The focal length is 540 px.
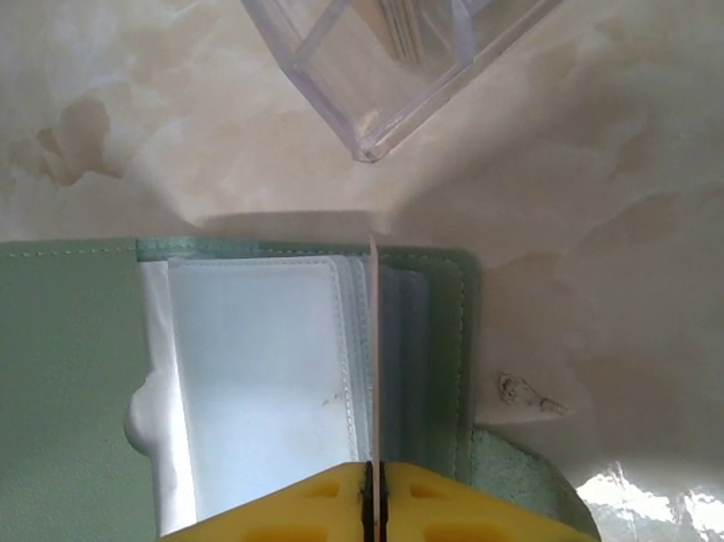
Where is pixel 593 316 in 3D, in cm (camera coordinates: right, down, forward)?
(4.6, 0.9, 10.5)

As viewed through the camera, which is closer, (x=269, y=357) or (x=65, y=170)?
(x=269, y=357)

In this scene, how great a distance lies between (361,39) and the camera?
0.405 ft

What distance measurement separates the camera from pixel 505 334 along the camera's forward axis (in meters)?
0.115

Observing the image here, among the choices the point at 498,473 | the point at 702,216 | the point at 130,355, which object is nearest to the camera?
the point at 702,216

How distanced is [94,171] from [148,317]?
6.8cm

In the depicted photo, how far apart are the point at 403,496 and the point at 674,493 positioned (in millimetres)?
63

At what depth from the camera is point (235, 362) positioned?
0.135 m

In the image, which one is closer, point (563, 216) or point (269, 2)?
point (563, 216)

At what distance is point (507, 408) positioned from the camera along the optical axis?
117mm

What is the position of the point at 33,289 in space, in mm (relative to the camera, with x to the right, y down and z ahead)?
(-83, 5, 135)

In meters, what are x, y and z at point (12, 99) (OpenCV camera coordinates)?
(-0.126, -0.062, 0.196)

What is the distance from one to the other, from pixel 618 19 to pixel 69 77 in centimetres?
16.5

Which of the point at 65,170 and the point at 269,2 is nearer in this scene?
the point at 269,2

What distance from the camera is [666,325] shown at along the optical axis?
99 millimetres

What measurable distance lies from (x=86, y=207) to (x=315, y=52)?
103 millimetres

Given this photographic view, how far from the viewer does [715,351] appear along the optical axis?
0.095m

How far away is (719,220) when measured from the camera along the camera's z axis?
0.093 metres

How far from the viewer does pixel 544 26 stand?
103mm

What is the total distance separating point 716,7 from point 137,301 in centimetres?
13.8

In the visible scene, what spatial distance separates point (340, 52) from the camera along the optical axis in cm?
12.6

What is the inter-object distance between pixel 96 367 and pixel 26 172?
0.331ft

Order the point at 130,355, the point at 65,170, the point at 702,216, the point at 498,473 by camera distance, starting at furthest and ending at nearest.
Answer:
the point at 65,170, the point at 130,355, the point at 498,473, the point at 702,216
